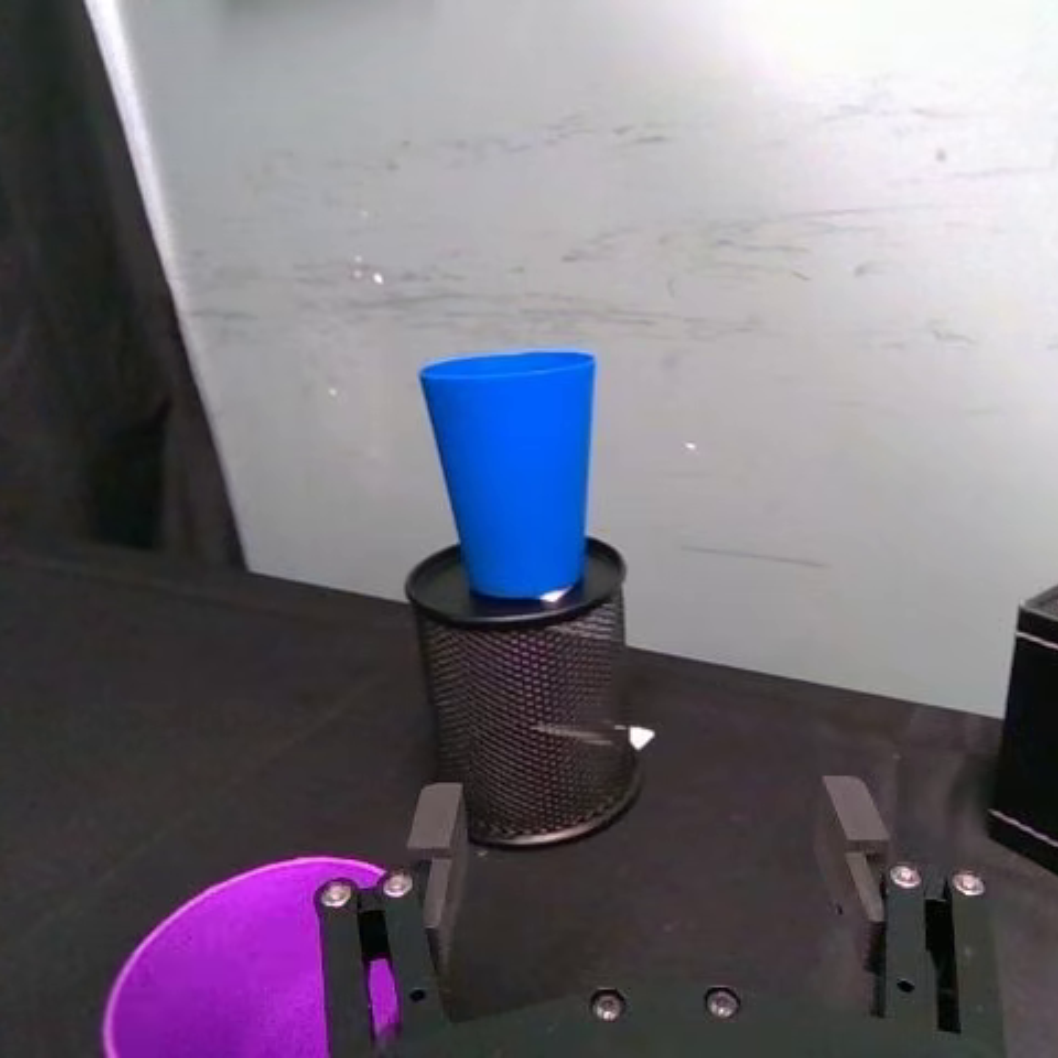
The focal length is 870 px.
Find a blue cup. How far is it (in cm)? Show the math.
Pixel: (516, 470)
Edge pixels: (444, 476), (589, 476)
Size in the image = 589 - 444 = 145 px
Actual size ≈ 5.2 cm
Distance from the camera = focal length · actual size / size in the image = 870 · 5.2 / 145 = 31.2 cm
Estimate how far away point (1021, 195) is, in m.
0.546
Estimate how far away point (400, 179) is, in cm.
78.5
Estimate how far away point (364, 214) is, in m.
0.819
